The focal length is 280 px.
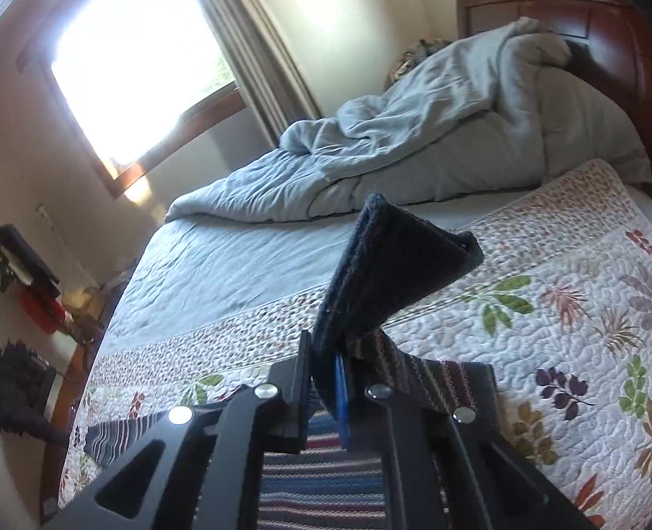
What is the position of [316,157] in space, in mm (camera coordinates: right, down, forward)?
(-26, -301, 729)

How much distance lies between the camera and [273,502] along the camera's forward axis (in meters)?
0.262

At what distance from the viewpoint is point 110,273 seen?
6.923ft

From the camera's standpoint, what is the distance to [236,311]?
0.656 m

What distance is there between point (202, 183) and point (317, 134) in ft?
4.303

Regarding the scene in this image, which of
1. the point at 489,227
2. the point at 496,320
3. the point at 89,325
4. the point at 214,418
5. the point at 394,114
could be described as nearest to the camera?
the point at 214,418

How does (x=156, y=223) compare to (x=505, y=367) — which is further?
(x=156, y=223)

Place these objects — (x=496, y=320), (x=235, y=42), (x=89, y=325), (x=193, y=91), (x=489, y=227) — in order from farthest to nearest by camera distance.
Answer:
(x=89, y=325) > (x=193, y=91) > (x=235, y=42) > (x=489, y=227) > (x=496, y=320)

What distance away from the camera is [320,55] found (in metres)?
1.277

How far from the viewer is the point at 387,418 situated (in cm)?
6.5

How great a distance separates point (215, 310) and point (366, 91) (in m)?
1.519

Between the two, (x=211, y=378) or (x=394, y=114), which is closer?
(x=211, y=378)

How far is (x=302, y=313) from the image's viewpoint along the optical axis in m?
0.541

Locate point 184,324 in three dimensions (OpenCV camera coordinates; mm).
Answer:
(-411, 172, 713)

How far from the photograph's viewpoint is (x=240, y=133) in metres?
1.613

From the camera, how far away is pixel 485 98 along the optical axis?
16.98 inches

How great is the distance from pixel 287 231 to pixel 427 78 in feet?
1.966

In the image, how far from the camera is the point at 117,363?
676 mm

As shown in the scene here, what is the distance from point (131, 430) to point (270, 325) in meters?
0.450

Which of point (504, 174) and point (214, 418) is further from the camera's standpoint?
point (504, 174)

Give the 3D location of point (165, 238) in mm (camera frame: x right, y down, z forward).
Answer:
(-814, -137, 1230)

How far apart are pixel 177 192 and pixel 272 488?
2.033m

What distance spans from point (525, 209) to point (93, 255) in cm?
311.6
